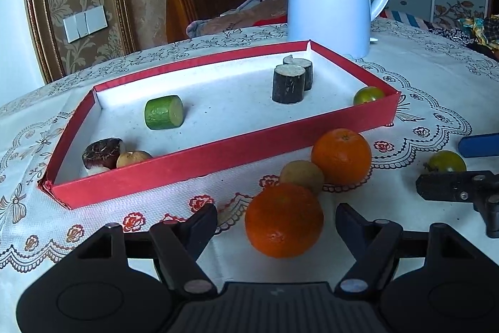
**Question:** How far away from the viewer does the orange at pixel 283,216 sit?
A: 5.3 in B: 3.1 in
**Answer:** A

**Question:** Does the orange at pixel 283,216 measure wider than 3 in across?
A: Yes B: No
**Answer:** B

